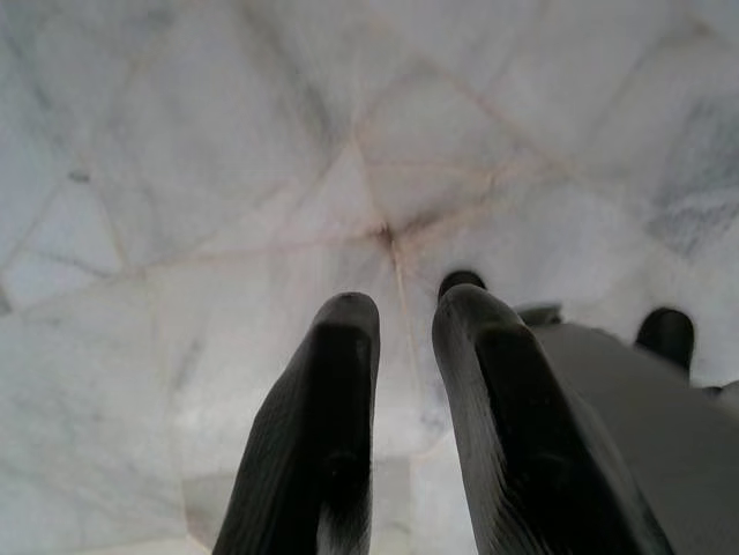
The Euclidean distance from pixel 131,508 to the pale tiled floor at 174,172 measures 512mm.
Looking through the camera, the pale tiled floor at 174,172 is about 671mm away.
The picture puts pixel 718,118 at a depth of 607mm.
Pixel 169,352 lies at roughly 691mm from the camera.
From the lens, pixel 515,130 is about 627mm away.
